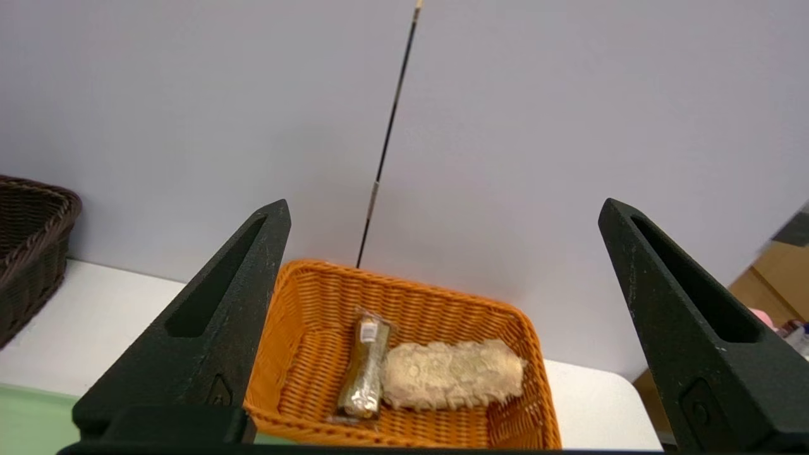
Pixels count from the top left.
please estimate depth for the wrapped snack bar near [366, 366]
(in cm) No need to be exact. 42 cm
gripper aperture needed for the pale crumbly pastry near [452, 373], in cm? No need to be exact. 7 cm
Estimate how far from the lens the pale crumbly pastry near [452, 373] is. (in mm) 422 mm
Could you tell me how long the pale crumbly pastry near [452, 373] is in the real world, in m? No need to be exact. 0.14 m
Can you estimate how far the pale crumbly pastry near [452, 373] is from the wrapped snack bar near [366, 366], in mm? 88 mm
